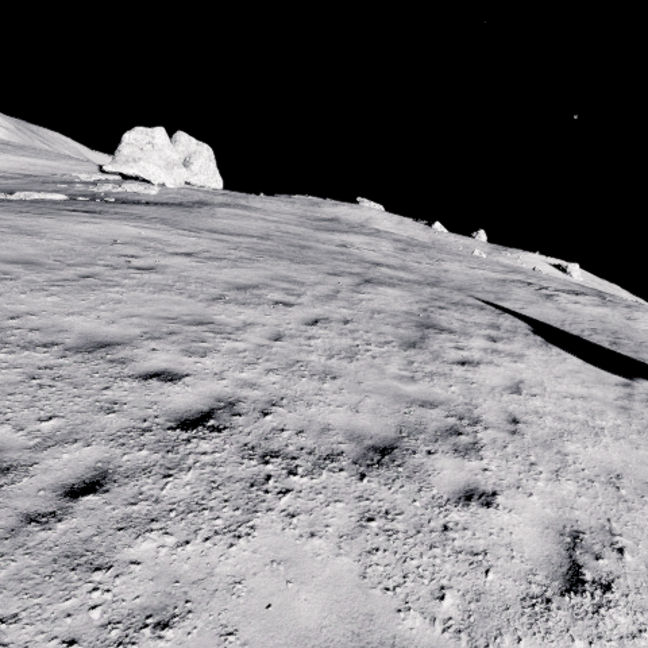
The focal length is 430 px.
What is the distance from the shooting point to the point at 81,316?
695 centimetres

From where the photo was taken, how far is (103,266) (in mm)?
9380

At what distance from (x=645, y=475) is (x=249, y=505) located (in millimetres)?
5676

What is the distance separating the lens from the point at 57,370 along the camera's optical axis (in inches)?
214

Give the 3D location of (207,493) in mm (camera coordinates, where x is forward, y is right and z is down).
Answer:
(4211, -1090, 1557)

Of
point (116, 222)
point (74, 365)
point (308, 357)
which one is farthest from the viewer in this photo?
point (116, 222)

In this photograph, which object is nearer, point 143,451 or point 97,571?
point 97,571

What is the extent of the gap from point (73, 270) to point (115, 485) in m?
6.24

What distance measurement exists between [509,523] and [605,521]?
52.2 inches

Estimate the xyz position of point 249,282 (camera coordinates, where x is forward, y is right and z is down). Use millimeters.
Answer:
(10586, -1843, -1055)

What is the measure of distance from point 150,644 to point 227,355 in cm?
415

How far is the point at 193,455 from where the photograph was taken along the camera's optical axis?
4.63m

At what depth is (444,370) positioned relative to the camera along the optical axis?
27.0ft

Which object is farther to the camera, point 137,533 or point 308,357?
point 308,357

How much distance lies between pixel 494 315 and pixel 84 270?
1141cm

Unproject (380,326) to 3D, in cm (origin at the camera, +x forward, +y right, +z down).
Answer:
(983, 127, 0)

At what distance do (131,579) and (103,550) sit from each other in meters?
0.35

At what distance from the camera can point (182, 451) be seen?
4646 millimetres

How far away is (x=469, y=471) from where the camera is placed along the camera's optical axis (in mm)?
5455

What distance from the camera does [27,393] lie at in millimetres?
4924

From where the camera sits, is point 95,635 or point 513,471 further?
point 513,471

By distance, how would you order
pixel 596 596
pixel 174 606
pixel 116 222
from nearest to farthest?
1. pixel 174 606
2. pixel 596 596
3. pixel 116 222

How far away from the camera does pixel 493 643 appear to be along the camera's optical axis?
11.6ft
